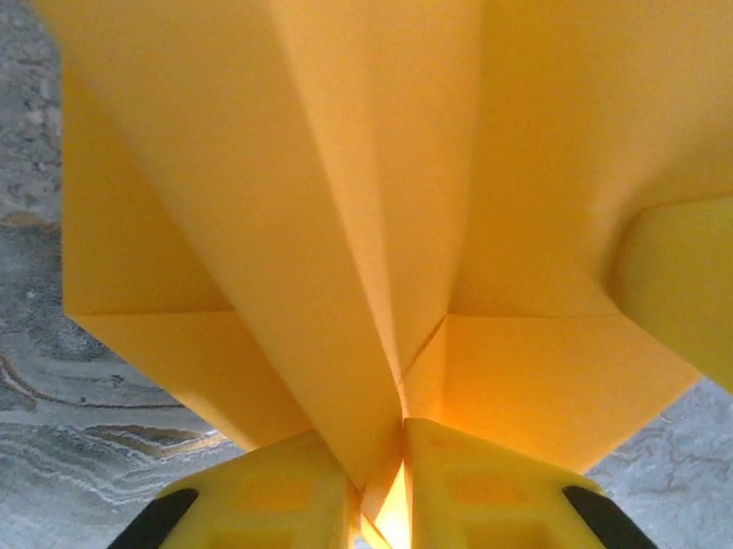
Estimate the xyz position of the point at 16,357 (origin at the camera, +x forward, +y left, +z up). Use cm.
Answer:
(8.0, 6.4, -1.5)

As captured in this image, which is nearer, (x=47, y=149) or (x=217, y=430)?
(x=47, y=149)

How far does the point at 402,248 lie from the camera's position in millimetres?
85

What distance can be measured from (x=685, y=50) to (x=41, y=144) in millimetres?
105

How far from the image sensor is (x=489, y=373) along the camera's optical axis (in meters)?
0.09

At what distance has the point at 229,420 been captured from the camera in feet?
0.29

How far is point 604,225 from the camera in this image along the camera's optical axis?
78mm

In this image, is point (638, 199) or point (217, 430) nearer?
point (638, 199)

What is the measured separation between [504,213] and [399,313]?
2.8cm

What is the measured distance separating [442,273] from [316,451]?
0.04 metres

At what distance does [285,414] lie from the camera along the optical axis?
88 mm

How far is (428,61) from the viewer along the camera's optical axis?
0.07 meters

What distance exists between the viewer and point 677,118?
7.0 centimetres

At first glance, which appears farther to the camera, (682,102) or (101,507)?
(101,507)

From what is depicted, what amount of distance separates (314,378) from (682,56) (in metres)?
0.07

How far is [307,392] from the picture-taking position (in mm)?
66

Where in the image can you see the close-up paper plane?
(344, 207)

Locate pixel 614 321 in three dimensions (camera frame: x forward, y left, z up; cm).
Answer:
(8.3, -4.5, -0.9)
